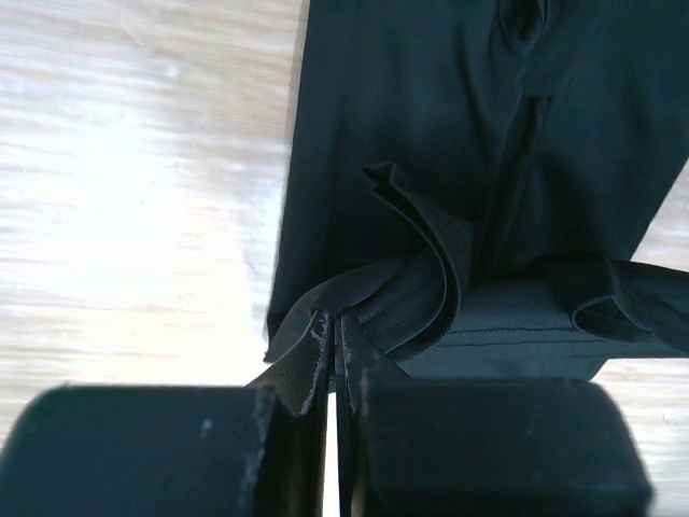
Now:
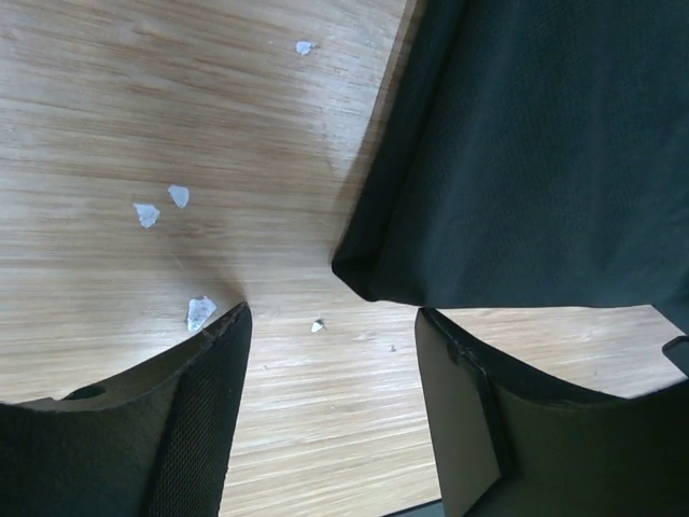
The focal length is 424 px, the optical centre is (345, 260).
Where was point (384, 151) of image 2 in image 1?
[280, 259]
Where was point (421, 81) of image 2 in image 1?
[289, 226]
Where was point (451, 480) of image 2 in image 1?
on the gripper
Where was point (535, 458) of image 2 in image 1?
on the gripper
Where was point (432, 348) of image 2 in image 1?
on the gripper
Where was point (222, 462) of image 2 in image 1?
on the gripper
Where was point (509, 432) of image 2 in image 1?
on the gripper
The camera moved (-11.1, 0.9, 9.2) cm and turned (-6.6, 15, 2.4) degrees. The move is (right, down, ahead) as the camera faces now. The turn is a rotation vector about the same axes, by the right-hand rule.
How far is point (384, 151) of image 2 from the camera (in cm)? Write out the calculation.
In image 1: (280, 259)
Lens distortion: small
Without the rotation = (280, 259) rotated by (6.6, -15, -2.4) degrees = (157, 213)
Shift in x = 157 − 384 = -227 px
Pixels from centre = 157 − 345 = -188 px
Depth = (focal length × move right − pixels from centre × move ahead) / shift = (424 × (-11.1) − (-188) × 9.2) / (-227) = (-4706.4 − (-1729.6)) / (-227) = -2976.8 / (-227) = 13.1 cm
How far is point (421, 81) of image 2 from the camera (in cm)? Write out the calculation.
In image 1: (289, 226)
Lens distortion: small
Without the rotation = (289, 226) rotated by (6.6, -15, -2.4) degrees = (164, 177)
Shift in x = 164 − 421 = -257 px
Pixels from centre = 164 − 345 = -181 px
Depth = (focal length × move right − pixels from centre × move ahead) / shift = (424 × (-11.1) − (-181) × 9.2) / (-257) = (-4706.4 − (-1665.2)) / (-257) = -3041.2 / (-257) = 11.8 cm
